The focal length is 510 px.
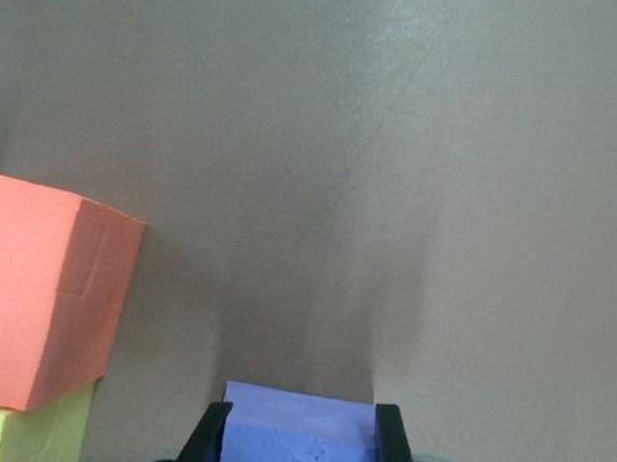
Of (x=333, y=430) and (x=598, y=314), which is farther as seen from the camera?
(x=598, y=314)

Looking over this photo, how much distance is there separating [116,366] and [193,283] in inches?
1.71

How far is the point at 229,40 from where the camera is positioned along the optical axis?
21.4 cm

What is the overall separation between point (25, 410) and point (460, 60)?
20.3 cm

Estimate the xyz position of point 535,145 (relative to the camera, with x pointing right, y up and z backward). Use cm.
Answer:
(9.7, 3.7, -21.2)

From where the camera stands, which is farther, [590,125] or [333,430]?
[590,125]

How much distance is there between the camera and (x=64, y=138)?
8.14 inches

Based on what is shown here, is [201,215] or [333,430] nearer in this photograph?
[333,430]

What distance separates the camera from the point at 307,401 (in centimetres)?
16.9

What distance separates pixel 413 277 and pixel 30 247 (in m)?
0.14

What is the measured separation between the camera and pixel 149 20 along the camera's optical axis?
0.702ft

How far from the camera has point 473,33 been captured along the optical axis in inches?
8.57

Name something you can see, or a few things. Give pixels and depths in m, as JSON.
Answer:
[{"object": "orange block", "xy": [5, 280], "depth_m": 0.140}]

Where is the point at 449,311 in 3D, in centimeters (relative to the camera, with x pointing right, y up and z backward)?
(5.8, -3.3, -20.2)

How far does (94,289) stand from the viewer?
168mm

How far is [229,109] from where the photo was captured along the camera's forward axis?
0.689ft

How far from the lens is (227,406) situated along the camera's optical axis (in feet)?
0.50

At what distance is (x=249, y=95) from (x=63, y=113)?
7.4 centimetres
